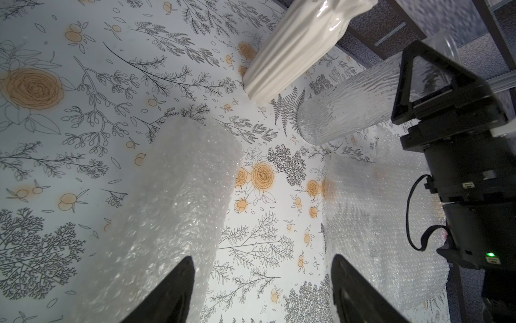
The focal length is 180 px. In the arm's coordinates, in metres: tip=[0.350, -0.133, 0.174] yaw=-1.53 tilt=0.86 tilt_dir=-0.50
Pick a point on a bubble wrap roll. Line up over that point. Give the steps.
Bubble wrap roll: pixel (179, 209)
Going straight down, the gripper lands at: (213, 239)
Offset right in the image ≈ -0.033 m
Offset up in the image ≈ 0.025 m
Image right, in the arm's axes = (cos(yaw), sin(yaw)) = (cos(-1.53), sin(-1.53)) = (0.041, -0.999)
Image up, in the arm's axes = (-sin(yaw), cos(yaw)) = (0.999, 0.041)
Move = offset right · image right + offset up · image up = -0.033 · (0.041, -0.999) + 0.025 · (0.999, 0.041) = (0.024, 0.034) m
Goal = tip + move = (0.350, -0.133) + (0.024, 0.034) = (0.374, -0.099) m
Distance to move = √(0.024² + 0.034²) = 0.042 m
Lined up before moving (within 0.02 m)? 0.042 ≥ 0.02, so no
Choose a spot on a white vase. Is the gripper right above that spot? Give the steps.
White vase: pixel (293, 50)
Going straight down, the gripper lands at: (213, 239)
Offset right in the image ≈ 0.060 m
Offset up in the image ≈ 0.180 m
Image right, in the arm's axes = (cos(yaw), sin(yaw)) = (cos(-1.53), sin(-1.53)) = (0.041, -0.999)
Image up, in the arm's axes = (-sin(yaw), cos(yaw)) = (0.999, 0.041)
Move = offset right · image right + offset up · image up = 0.060 · (0.041, -0.999) + 0.180 · (0.999, 0.041) = (0.182, -0.053) m
Goal = tip + move = (0.350, -0.133) + (0.182, -0.053) = (0.532, -0.186) m
Distance to move = √(0.182² + (-0.053)²) = 0.190 m
Lined up (within 0.02 m)? 0.190 ≥ 0.02, so no
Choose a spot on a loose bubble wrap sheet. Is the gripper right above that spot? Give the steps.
Loose bubble wrap sheet: pixel (376, 209)
Going straight down, the gripper lands at: (213, 239)
Offset right in the image ≈ 0.384 m
Offset up in the image ≈ 0.022 m
Image right, in the arm's axes = (cos(yaw), sin(yaw)) = (cos(-1.53), sin(-1.53)) = (0.041, -0.999)
Image up, in the arm's axes = (-sin(yaw), cos(yaw)) = (0.999, 0.041)
Move = offset right · image right + offset up · image up = 0.384 · (0.041, -0.999) + 0.022 · (0.999, 0.041) = (0.038, -0.383) m
Goal = tip + move = (0.350, -0.133) + (0.038, -0.383) = (0.388, -0.516) m
Distance to move = √(0.038² + (-0.383)²) = 0.385 m
Lined up (within 0.02 m)? 0.385 ≥ 0.02, so no
